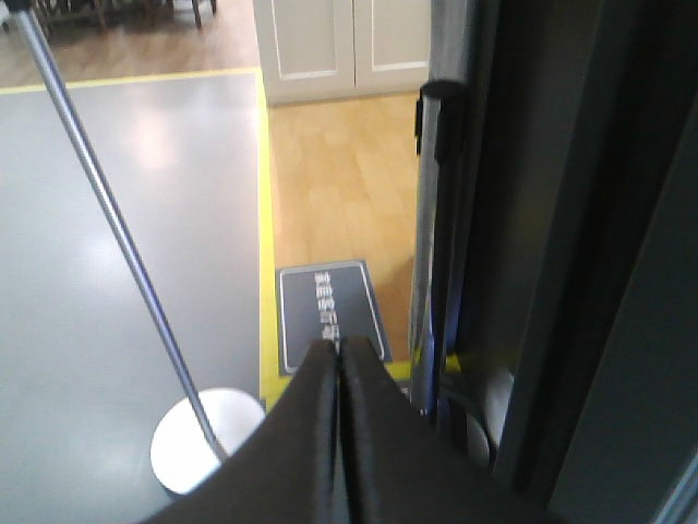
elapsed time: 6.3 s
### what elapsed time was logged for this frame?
The logged elapsed time is 6.3 s.

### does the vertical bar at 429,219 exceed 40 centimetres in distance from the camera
yep

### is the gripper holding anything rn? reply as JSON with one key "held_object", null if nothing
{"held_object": null}

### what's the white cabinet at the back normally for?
storing things

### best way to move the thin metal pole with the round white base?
Grip the pole firmly and keep it upright so it doesn't tip over.

